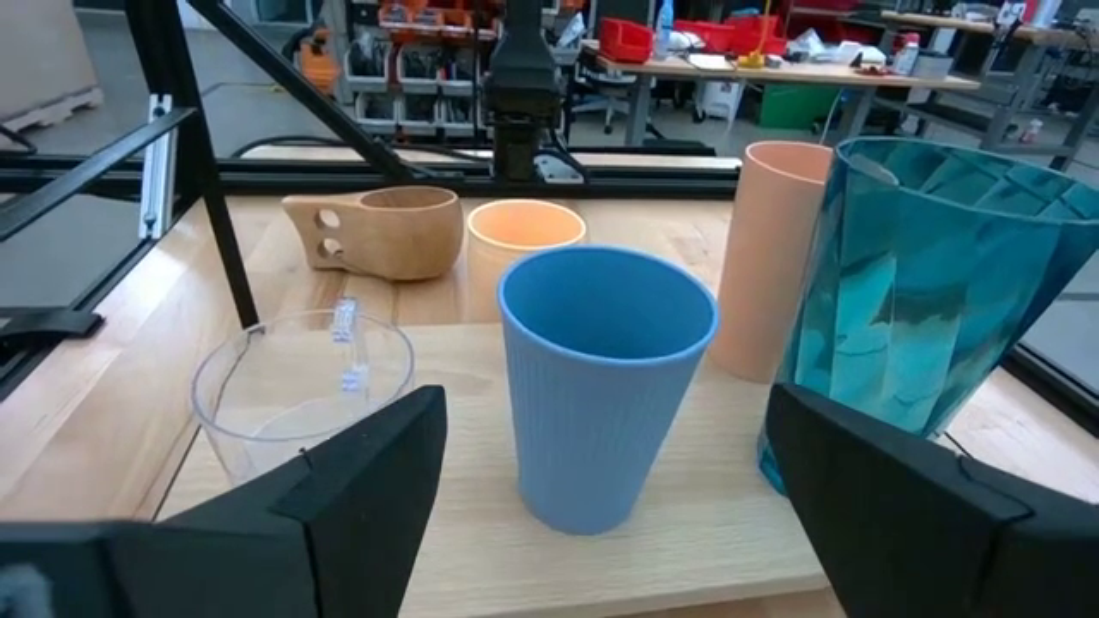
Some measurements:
**Question:** Quick check: width of the blue cup at pixel <608, 315>? Report lengths in m.
**Answer:** Looks like 0.068 meters.

**Question:** Length of the blue cup at pixel <608, 315>? Report lengths in m.
**Answer:** Roughly 0.114 meters.

**Question:** In this picture, how far from the camera is the teal tumbler at pixel <955, 239>? Report lengths in m.
**Answer:** Looks like 0.173 meters.

**Question:** Given the blue cup at pixel <608, 315> and the tan mug at pixel <383, 232>, return the one farther from the camera.
**Answer:** I'd go with the tan mug.

